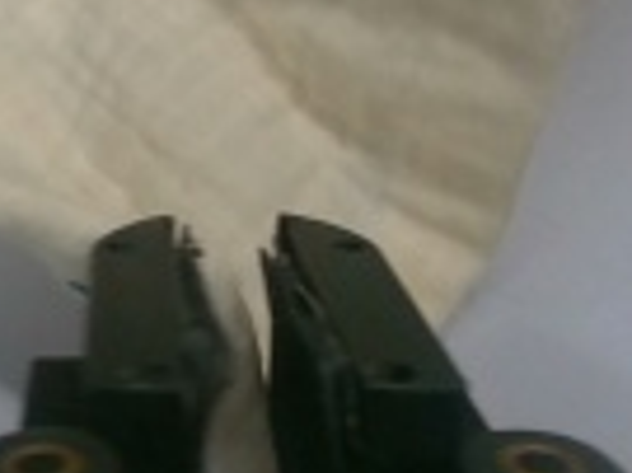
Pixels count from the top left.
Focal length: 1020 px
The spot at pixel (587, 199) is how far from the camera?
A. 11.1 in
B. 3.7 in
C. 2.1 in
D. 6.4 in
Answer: D
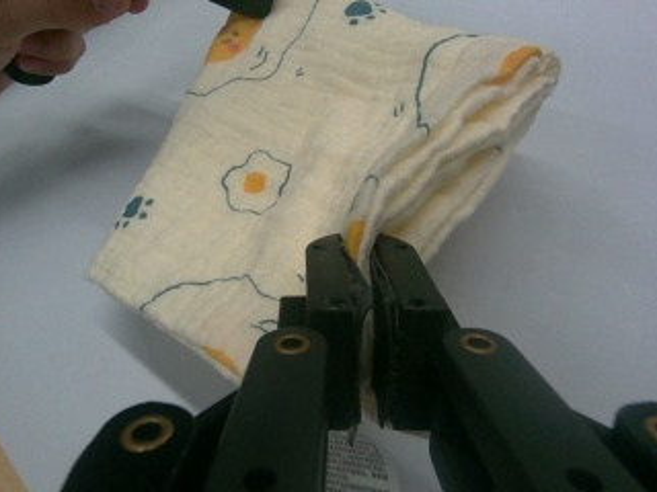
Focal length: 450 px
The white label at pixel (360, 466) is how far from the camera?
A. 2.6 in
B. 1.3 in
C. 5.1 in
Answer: C
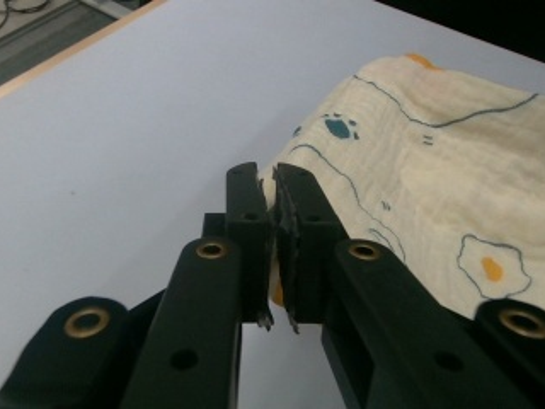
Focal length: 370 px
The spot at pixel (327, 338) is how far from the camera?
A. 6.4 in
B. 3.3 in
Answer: B
